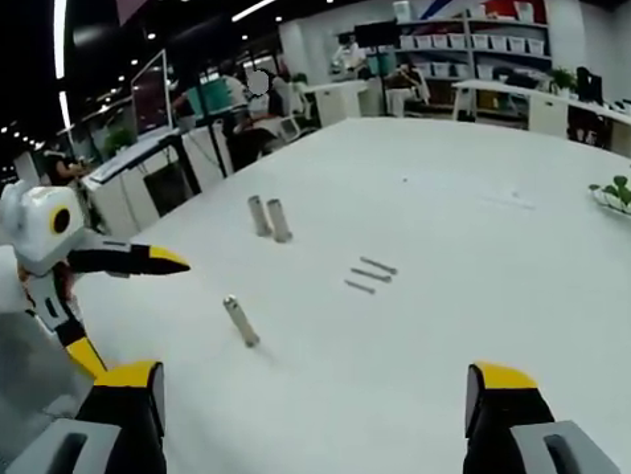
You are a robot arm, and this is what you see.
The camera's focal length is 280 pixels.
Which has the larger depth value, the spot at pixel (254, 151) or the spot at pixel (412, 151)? Of the spot at pixel (254, 151) and the spot at pixel (412, 151), the one sitting further away is the spot at pixel (254, 151).
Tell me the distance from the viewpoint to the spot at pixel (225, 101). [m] Judging by eye, the spot at pixel (225, 101) is 1.76 metres from the camera.
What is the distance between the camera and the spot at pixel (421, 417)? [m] Along the camera's viewing axis, the spot at pixel (421, 417) is 0.18 metres out.
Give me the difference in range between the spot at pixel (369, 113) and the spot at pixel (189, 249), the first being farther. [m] The camera's distance to the spot at pixel (369, 113) is greater than its distance to the spot at pixel (189, 249) by 3.28 metres.
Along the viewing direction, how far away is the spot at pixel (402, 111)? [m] The depth of the spot at pixel (402, 111) is 3.75 metres.
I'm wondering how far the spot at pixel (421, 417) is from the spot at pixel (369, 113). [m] The spot at pixel (421, 417) lies at a distance from the spot at pixel (369, 113) of about 4.12 metres.
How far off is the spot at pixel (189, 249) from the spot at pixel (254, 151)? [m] The distance from the spot at pixel (254, 151) to the spot at pixel (189, 249) is 2.26 metres.
